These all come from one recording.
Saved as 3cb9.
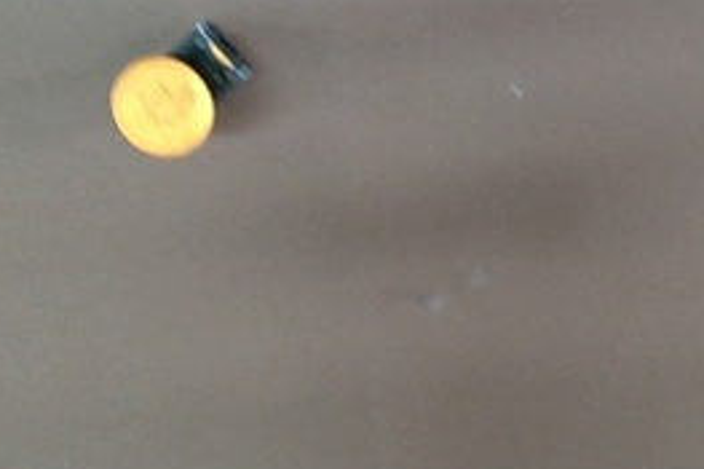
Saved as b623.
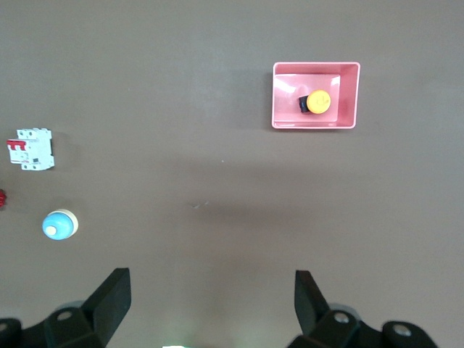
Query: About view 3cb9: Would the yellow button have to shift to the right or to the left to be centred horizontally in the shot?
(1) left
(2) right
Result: (2)
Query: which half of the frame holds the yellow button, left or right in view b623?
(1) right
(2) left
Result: (1)
